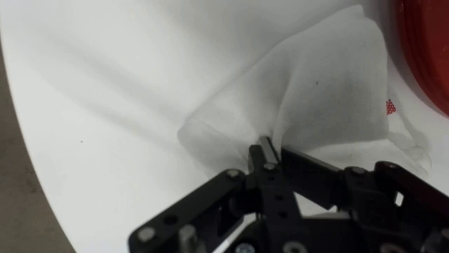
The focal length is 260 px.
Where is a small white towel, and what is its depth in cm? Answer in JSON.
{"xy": [307, 99], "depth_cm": 16.0}
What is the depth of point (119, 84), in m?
0.187
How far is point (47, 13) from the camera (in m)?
0.170
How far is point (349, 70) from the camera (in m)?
0.157
